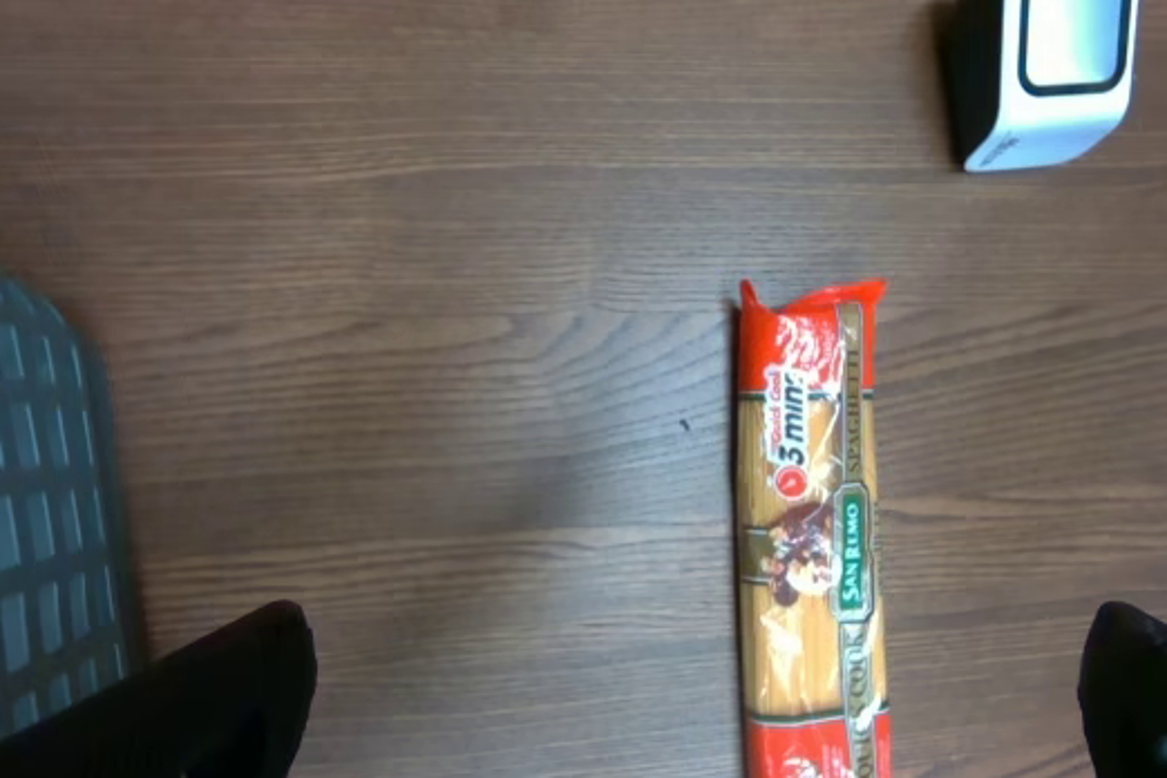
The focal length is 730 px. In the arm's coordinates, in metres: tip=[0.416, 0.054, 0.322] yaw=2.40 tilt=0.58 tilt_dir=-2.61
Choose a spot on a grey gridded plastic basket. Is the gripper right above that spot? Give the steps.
Grey gridded plastic basket: at (50, 606)
Where the gripper would land: (569, 499)
Gap right in the image ≈ -0.205 m
Gap up in the image ≈ -0.038 m
Image right, in the arm's axes = (cos(yaw), sin(yaw)) = (cos(2.40), sin(2.40)) = (-0.737, 0.675)
Image up, in the arm's axes = (-sin(yaw), cos(yaw)) = (-0.675, -0.737)
Move = gap right × image right + gap up × image up = -0.205 × (-0.737, 0.675) + (-0.038) × (-0.675, -0.737) = (0.177, -0.110) m
Target = tip + move = (0.416, 0.054) + (0.177, -0.110) = (0.593, -0.056) m
Distance to move = √(0.177² + (-0.110)²) = 0.208 m
Lined up (within 0.02 m)? 0.208 ≥ 0.02, so no
